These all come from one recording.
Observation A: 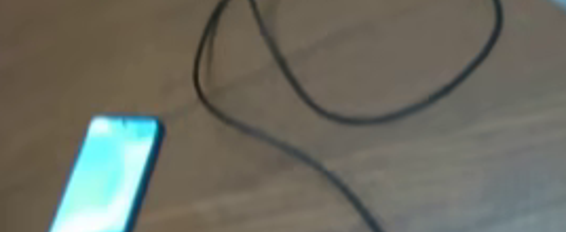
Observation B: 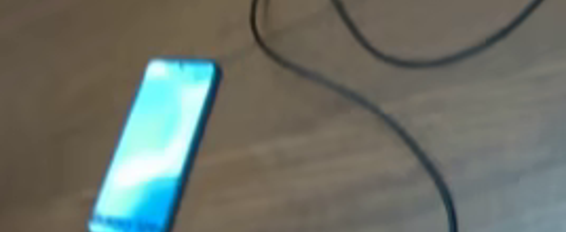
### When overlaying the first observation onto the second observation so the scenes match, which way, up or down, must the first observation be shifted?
Up

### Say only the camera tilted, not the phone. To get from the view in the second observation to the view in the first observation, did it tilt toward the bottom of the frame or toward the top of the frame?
Toward the top of the frame

